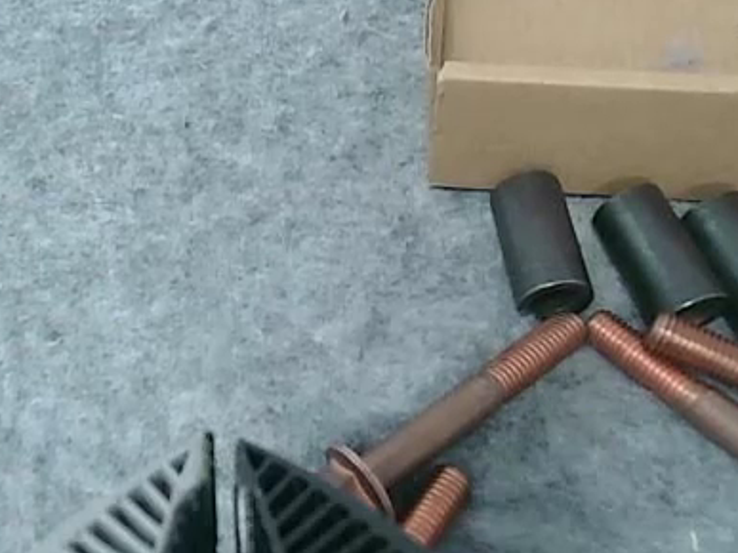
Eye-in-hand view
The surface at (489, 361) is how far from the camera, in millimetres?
I'd estimate 186 mm.
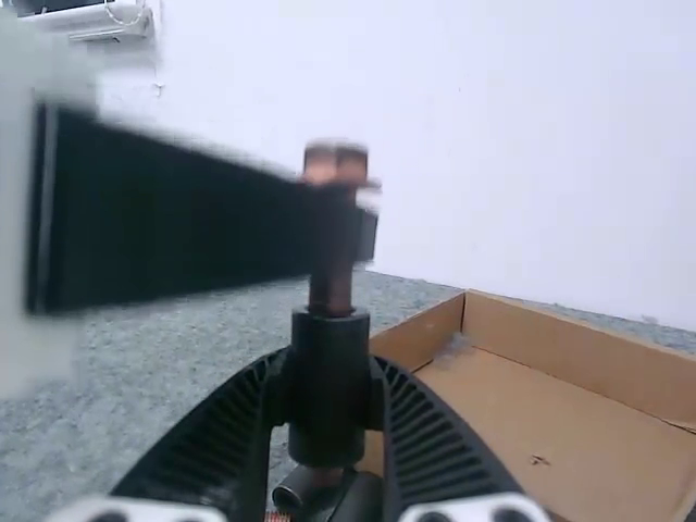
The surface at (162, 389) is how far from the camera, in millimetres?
I'd estimate 308 mm.
